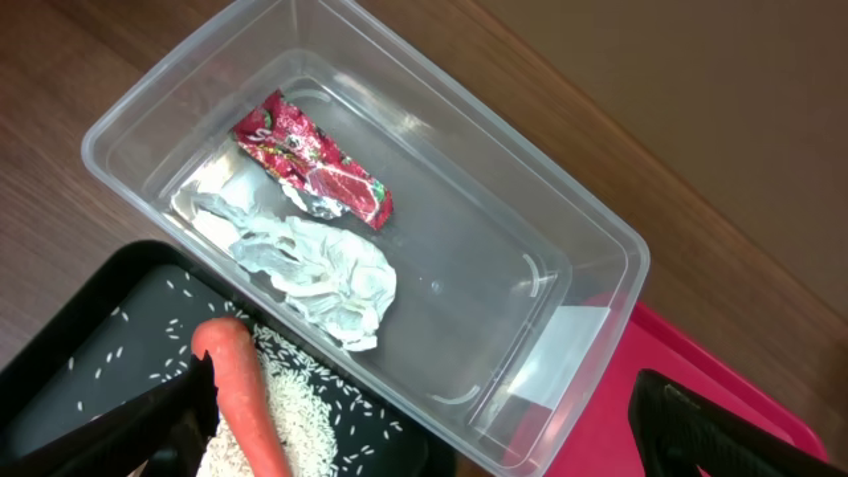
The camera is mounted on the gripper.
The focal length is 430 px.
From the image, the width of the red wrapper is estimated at 0.048 metres.
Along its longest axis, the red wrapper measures 0.137 metres.
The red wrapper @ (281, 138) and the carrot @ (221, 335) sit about 0.158 metres from each other.
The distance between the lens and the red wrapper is 0.344 metres.
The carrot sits 0.283 metres from the camera.
